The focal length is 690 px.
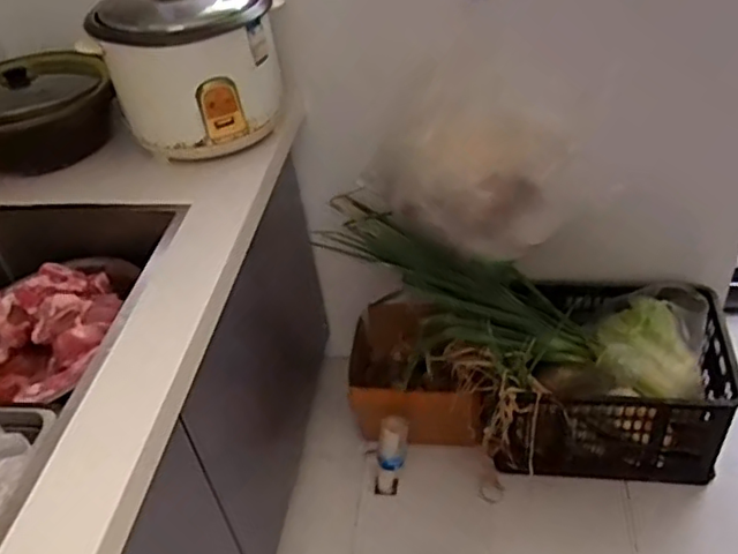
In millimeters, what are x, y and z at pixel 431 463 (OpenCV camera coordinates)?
(153, 450, 1683)

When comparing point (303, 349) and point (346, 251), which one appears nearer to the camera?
point (346, 251)

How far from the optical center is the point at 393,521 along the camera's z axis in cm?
157.8

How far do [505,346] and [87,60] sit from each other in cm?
94.7

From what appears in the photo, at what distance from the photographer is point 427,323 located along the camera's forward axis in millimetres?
1363

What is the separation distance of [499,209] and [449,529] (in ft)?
2.373

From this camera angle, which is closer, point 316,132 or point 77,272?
point 77,272

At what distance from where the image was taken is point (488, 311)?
4.800 feet

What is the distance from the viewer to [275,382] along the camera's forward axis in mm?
1736

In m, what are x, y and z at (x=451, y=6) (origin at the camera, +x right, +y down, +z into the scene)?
(0.152, -0.499, 1.265)

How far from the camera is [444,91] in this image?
1.371 metres

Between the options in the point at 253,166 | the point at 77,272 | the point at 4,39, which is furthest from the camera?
the point at 4,39

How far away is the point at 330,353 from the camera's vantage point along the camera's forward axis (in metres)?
1.872

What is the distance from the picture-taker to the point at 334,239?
4.984ft

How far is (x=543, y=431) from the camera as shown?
5.101ft

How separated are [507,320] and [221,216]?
70.4 cm

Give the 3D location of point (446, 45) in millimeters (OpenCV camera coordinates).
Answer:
(148, -440, 1307)

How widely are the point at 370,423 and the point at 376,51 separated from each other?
2.790 ft

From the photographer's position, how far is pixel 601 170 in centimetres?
153.2

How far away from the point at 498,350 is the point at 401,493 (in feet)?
1.535

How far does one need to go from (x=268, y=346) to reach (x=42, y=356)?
2.383 feet

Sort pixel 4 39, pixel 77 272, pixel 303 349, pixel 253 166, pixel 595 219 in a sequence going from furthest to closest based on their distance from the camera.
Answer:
pixel 303 349 > pixel 595 219 > pixel 4 39 > pixel 253 166 > pixel 77 272

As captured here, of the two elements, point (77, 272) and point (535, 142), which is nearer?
point (77, 272)
